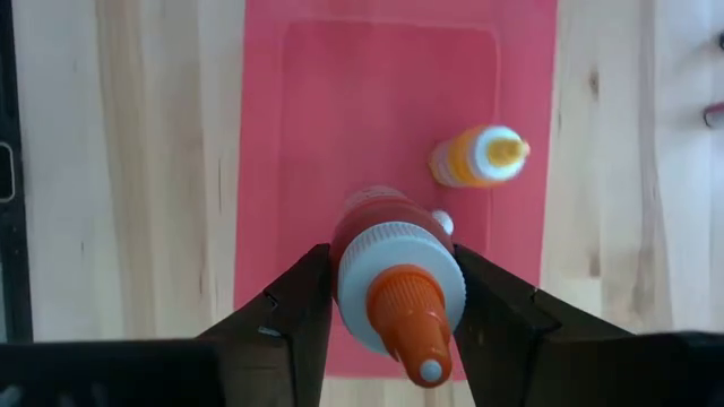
Question: Which lies at the greater depth: the spot at column 284, row 109 or the orange-nozzled food coloring bottle near column 398, row 282? Reply in plain English. If something is missing from the image, reply N/A.
Answer: Probably the spot at column 284, row 109.

Question: Locate a pink tray and estimate the distance from the camera (cm). If something is missing from the image, reply N/A.
Answer: column 338, row 113, 28.2 cm

Question: Can you see the white collar?
Answer: Yes.

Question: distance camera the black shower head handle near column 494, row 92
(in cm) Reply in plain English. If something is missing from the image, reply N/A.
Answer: N/A

